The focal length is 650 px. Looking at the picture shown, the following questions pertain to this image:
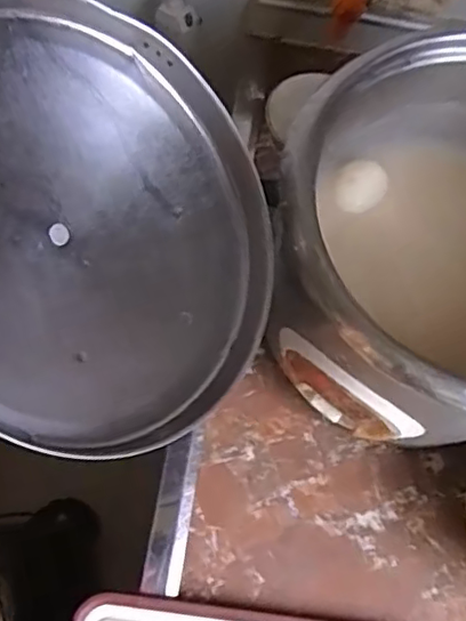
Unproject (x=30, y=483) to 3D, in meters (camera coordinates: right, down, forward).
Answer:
(-0.407, 0.339, 1.262)

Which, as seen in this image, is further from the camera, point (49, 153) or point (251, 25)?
point (251, 25)

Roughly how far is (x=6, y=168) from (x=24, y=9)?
0.09m

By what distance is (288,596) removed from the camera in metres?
0.55

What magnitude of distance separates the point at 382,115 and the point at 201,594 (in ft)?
1.36

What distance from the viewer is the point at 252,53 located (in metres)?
0.74

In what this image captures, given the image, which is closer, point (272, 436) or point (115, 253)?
point (115, 253)

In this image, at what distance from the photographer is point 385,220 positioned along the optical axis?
54.8 cm

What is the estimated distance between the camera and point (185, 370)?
1.220ft

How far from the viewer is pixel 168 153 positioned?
40.2 centimetres

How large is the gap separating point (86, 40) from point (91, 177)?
0.256 feet

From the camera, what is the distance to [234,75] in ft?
2.48

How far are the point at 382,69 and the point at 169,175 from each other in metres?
0.18

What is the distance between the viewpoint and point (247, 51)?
29.12 inches

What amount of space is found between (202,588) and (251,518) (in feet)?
0.23

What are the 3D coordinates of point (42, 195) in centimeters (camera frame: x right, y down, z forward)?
(-10.9, -6.5, 35.4)

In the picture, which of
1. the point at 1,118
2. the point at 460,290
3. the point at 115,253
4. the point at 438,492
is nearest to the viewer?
the point at 1,118

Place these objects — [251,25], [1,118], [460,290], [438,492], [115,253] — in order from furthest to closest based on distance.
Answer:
[251,25] → [438,492] → [460,290] → [115,253] → [1,118]

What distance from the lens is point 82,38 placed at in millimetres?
360

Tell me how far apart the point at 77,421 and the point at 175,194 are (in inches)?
6.32

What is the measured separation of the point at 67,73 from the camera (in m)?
0.36

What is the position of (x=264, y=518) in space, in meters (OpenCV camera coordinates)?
(0.022, 0.176, 0.571)

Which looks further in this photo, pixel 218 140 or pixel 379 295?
pixel 379 295
